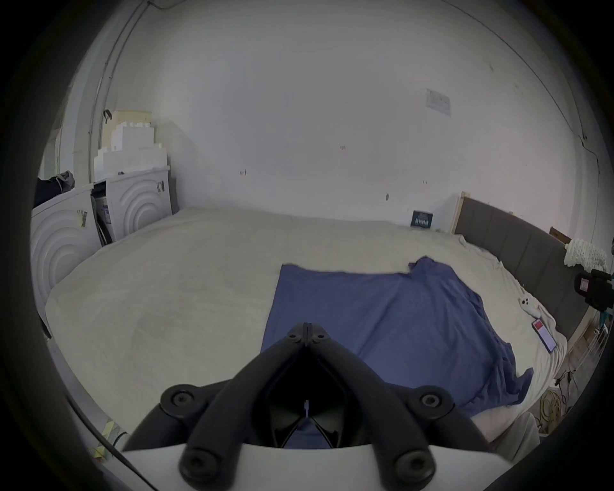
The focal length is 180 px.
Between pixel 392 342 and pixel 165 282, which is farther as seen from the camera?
pixel 165 282

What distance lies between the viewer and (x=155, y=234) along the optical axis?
0.697 m

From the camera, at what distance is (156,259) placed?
51.2cm

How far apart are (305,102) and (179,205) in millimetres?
1247

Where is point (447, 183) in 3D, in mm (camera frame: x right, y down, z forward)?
(1031, -459, 1029)

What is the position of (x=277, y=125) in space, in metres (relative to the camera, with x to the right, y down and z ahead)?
(-0.190, -0.772, 0.982)

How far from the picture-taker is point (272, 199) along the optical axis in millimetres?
1190

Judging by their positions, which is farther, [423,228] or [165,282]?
[423,228]

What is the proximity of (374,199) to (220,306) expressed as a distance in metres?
1.098

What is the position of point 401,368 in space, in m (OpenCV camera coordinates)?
(0.182, 0.237, 0.268)

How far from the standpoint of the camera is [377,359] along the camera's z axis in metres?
0.294

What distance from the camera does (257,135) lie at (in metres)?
1.015

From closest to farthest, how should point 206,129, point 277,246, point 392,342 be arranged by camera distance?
point 392,342 < point 277,246 < point 206,129

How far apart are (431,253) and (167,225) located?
1376mm

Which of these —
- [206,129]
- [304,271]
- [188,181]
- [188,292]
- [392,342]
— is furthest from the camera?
[188,181]

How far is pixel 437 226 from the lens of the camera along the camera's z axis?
45.87 inches

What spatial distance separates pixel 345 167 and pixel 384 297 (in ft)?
2.918

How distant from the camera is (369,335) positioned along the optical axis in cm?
34.5

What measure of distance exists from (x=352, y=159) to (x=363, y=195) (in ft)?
0.829

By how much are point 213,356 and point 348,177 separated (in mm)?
1138

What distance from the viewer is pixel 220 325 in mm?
338

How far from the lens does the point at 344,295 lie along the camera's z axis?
1.505ft

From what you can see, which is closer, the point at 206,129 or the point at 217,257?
the point at 217,257
